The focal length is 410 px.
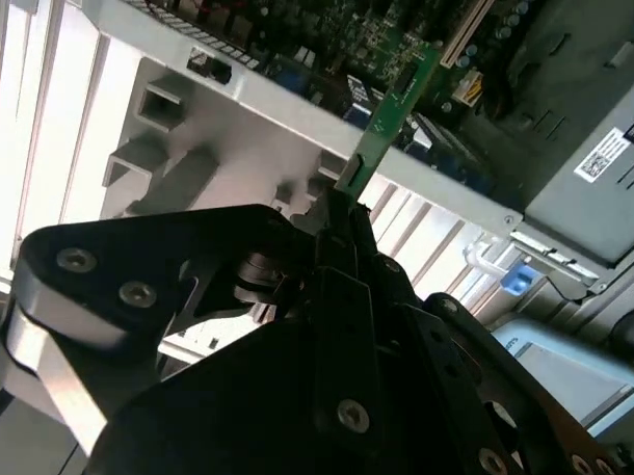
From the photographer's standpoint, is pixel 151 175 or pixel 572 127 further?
pixel 151 175

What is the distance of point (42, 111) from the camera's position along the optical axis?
1.194ft

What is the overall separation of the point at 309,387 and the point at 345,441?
0.54 inches

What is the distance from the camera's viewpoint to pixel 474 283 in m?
0.439

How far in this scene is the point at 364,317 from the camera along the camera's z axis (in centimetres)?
9.1

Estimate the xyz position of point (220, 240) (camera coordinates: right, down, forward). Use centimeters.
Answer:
(-2.3, 0.1, 10.1)

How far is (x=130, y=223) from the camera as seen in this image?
8.9cm

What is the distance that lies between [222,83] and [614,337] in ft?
1.681

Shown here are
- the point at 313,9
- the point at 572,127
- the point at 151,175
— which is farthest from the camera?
the point at 151,175

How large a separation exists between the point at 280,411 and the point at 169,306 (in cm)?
2.7

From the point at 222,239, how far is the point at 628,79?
0.672 ft

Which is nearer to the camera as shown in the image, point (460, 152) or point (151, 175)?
point (460, 152)

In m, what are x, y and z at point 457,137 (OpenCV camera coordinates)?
(0.108, -0.076, 0.316)

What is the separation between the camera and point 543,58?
268mm

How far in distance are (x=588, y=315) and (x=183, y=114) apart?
1.542 feet

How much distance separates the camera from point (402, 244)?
1.374 ft

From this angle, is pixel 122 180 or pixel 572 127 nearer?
pixel 572 127

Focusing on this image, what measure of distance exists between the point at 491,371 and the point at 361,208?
0.076 m

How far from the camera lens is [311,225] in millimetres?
141

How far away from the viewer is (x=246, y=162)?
37.6 centimetres

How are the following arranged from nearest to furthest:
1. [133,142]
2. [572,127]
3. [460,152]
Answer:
[572,127] < [460,152] < [133,142]

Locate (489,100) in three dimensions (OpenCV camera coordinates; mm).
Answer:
(121, -96, 289)

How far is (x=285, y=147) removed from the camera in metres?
0.368
